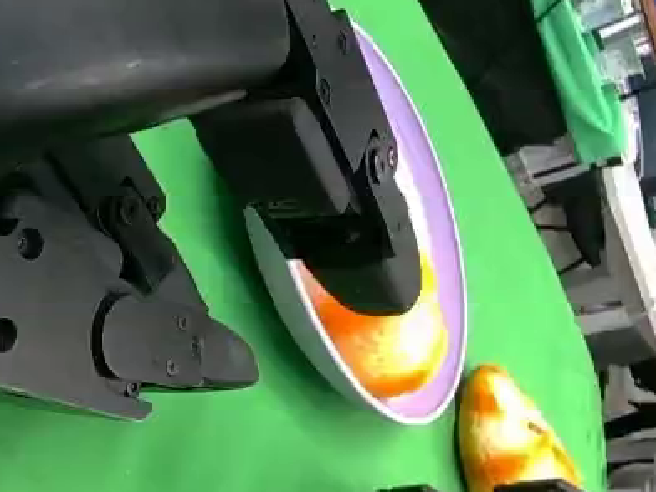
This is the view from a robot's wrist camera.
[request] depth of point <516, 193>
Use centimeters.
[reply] 70.0 centimeters
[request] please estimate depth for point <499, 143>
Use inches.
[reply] 41.7 inches
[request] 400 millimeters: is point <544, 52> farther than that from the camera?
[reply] Yes
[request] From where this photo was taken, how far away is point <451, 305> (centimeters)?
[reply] 37.1 centimeters
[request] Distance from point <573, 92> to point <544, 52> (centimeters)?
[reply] 7.7 centimeters
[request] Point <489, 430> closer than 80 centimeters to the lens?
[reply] Yes
